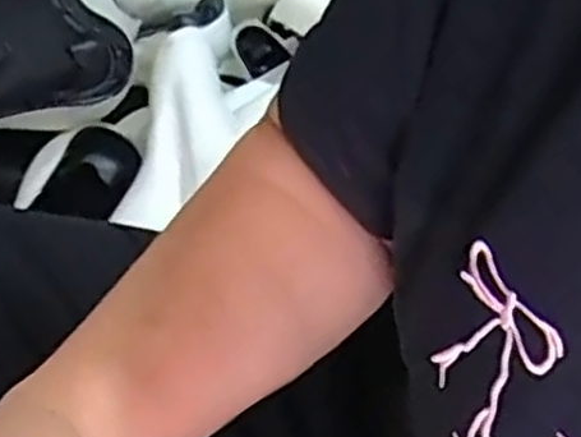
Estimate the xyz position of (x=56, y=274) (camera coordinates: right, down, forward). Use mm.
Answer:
(-126, 30, 482)

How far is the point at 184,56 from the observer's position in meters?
0.726

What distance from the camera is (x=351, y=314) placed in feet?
1.210

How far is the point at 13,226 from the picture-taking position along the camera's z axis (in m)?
0.461

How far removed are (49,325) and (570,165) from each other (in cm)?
33.3

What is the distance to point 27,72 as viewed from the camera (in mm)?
649

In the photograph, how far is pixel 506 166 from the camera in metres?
0.244

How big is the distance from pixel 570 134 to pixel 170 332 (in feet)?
0.495

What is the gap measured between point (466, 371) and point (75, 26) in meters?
0.485

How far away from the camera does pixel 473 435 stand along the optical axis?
0.820ft

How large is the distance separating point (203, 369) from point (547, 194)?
5.41 inches

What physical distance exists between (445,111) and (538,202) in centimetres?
5.0

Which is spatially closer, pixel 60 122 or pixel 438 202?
pixel 438 202

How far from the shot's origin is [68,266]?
0.486 metres

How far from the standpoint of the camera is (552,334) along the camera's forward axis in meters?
0.229

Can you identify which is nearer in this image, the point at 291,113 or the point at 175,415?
the point at 175,415

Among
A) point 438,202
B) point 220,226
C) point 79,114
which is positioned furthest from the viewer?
point 79,114

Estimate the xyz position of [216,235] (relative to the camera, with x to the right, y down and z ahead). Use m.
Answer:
(-0.028, 0.006, 0.336)

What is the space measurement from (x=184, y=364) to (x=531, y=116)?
143 mm

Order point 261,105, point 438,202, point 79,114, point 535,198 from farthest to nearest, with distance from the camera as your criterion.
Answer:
point 261,105, point 79,114, point 438,202, point 535,198

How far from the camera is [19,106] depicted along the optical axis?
62.9cm

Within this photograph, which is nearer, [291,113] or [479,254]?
[479,254]

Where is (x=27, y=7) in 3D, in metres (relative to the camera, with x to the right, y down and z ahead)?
(-0.197, -0.158, 0.656)
